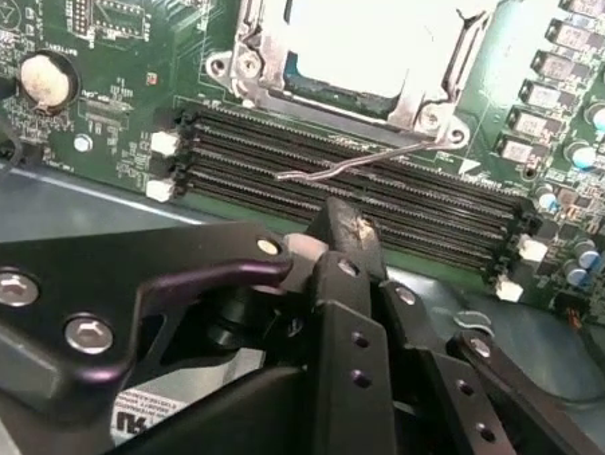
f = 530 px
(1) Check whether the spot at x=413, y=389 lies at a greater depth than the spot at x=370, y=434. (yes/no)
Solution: yes
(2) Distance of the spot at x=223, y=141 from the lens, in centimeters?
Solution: about 21.8 cm
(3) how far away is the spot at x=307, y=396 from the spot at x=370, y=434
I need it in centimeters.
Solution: about 1.2 cm
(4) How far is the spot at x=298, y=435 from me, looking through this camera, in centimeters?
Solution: about 7.2 cm
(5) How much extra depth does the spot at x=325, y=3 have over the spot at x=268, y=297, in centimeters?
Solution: about 7.7 cm
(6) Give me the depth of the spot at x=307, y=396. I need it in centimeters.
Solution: about 7.8 cm
